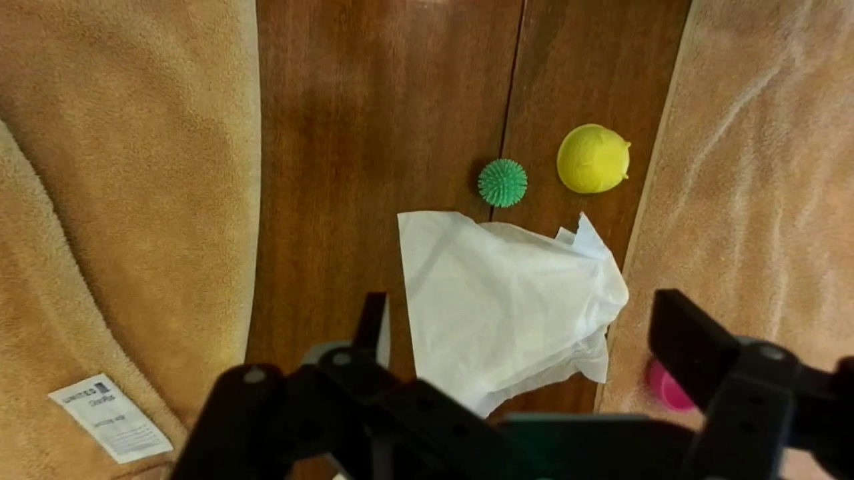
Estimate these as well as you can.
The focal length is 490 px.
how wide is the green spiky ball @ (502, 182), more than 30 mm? Yes.
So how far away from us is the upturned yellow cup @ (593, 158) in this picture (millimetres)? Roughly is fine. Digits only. 396
